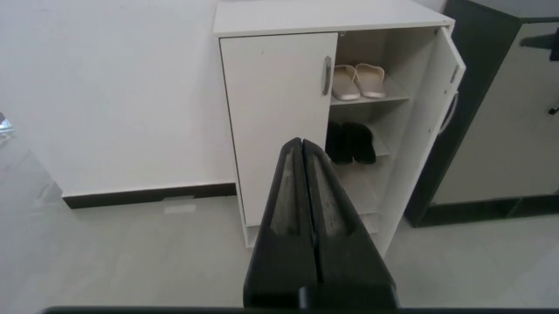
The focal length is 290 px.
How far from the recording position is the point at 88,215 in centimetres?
109.6

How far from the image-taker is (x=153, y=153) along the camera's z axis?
1.004 metres

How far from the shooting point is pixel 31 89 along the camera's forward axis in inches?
31.70

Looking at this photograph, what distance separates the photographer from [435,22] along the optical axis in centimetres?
58.7

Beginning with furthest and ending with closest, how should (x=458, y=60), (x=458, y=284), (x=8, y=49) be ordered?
(x=458, y=284) > (x=8, y=49) > (x=458, y=60)

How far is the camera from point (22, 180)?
122.0 centimetres

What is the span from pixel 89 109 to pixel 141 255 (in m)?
0.509

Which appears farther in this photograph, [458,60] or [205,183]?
[205,183]

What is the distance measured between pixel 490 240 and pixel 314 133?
83.5cm

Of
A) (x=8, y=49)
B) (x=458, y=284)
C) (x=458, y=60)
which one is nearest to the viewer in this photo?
(x=458, y=60)

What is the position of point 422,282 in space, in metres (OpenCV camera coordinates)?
(0.466, 0.394, 0.920)

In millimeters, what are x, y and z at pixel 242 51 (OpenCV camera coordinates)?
(-74, -219, 567)

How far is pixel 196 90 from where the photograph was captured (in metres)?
0.876

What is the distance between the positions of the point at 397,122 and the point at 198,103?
606 mm

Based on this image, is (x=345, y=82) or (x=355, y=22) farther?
(x=345, y=82)

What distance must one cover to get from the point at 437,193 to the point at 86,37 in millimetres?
1134

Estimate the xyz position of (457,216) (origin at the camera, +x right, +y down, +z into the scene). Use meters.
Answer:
(0.659, 0.205, 1.046)

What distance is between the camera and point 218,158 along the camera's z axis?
3.474ft

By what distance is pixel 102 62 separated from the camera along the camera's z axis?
78.4cm

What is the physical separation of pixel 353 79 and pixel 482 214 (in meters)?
0.759

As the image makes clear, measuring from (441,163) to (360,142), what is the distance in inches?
10.31

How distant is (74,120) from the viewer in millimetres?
885

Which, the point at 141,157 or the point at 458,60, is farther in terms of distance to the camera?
the point at 141,157
